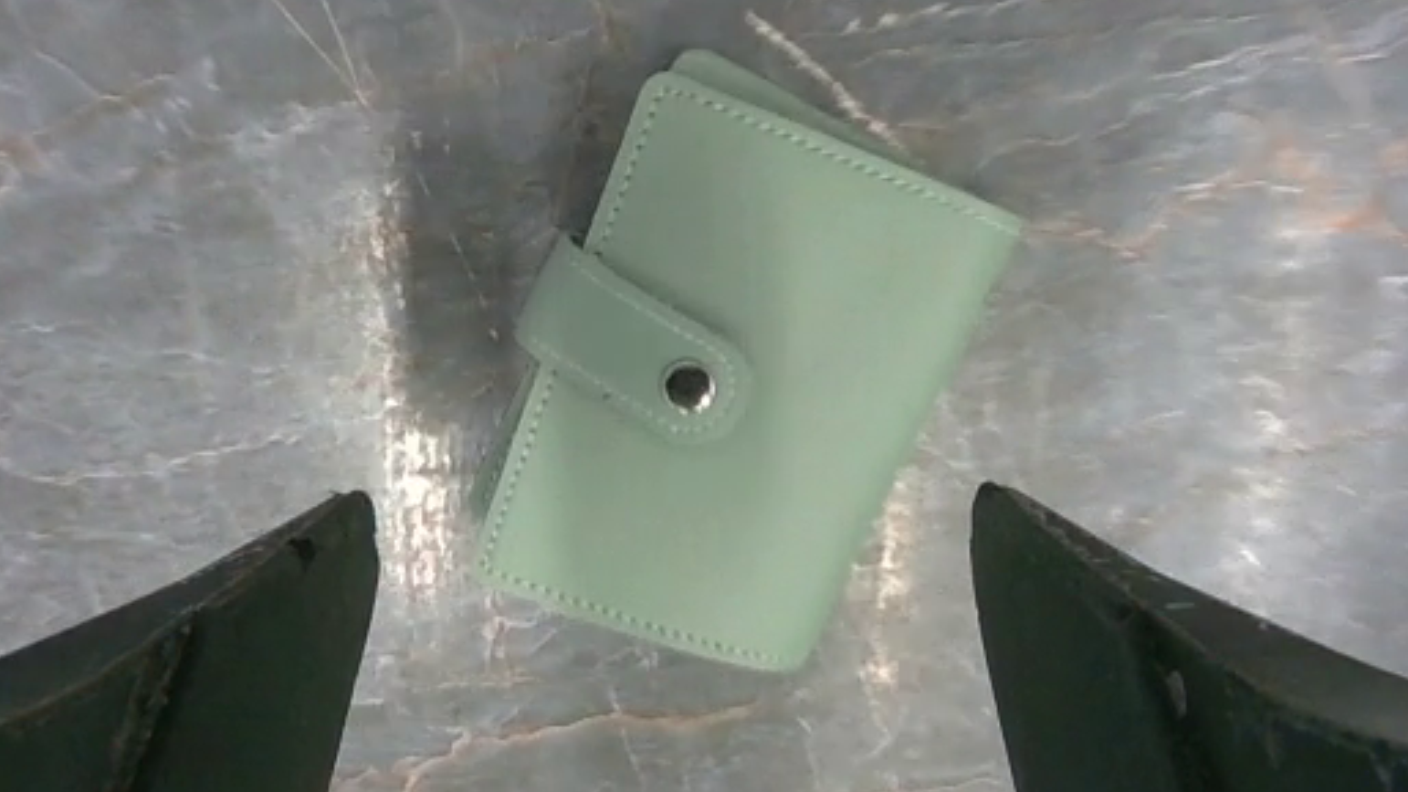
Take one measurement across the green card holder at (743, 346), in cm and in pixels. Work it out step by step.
Actual size ≈ 8.3 cm
Edge pixels: (535, 284), (896, 469)
Size in the image = sqrt((896 - 535)^2 + (469 - 284)^2) = 406 px
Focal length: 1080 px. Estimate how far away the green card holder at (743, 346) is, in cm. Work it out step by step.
Distance from the camera = focal length * actual size / size in the image = 1080 * 8.3 / 406 = 22.1 cm
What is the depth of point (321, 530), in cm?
12.8
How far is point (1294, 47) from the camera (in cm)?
21.6
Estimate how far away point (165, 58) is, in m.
0.198
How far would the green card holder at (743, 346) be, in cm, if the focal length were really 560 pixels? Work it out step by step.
Distance from the camera = focal length * actual size / size in the image = 560 * 8.3 / 406 = 11.4 cm
